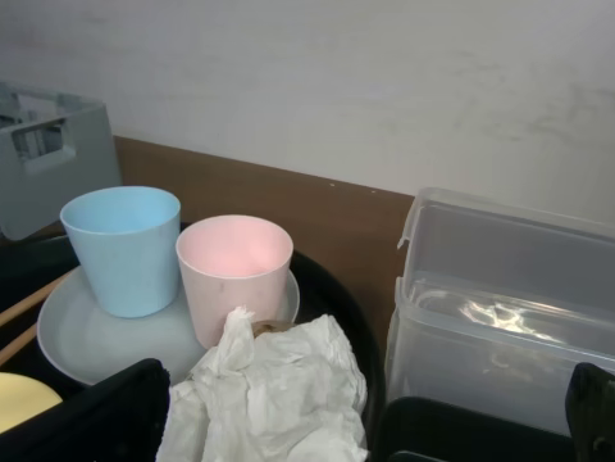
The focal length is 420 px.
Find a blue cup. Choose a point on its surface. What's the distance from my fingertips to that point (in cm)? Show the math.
Where the fingertips would meet: pixel (364, 383), depth ≈ 9.5 cm
Blue cup: pixel (119, 220), depth ≈ 33.9 cm
Forward = object depth - fingertip depth = 33.9 - 9.5 = 24.4 cm
Right of the fingertips ≈ -20.1 cm
Down from the fingertips ≈ -4.3 cm
Total distance = sqrt(forward^2 + right^2 + down^2) = sqrt(24.4^2 + (-20.1)^2 + (-4.3)^2) = 31.9 cm
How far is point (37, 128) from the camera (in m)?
0.407
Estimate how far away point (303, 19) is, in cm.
54.4
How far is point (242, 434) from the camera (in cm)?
20.8
